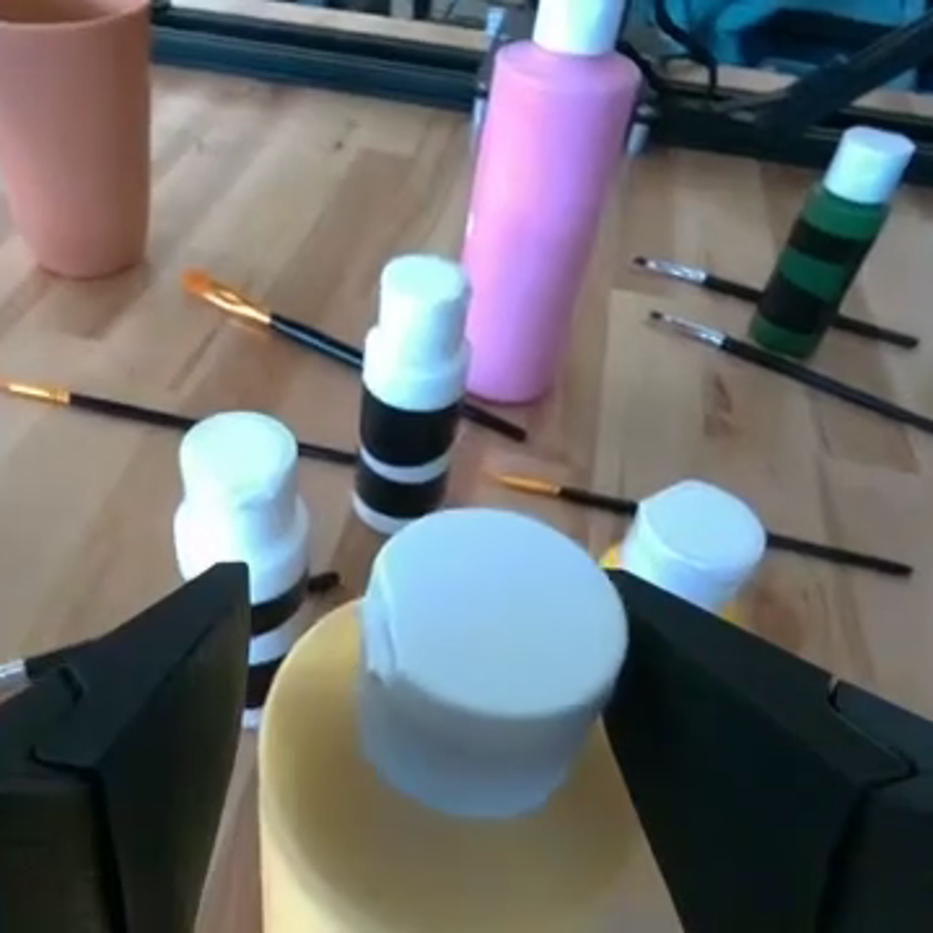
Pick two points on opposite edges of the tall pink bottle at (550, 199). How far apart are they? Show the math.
Real size ≈ 4.6 cm
Endpoints: (475, 185), (599, 209)
Size in the image = √((599 - 475)² + (209 - 185)²) = 126 px
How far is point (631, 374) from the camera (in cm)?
38.6
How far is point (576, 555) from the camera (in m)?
0.096
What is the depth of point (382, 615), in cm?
9.0
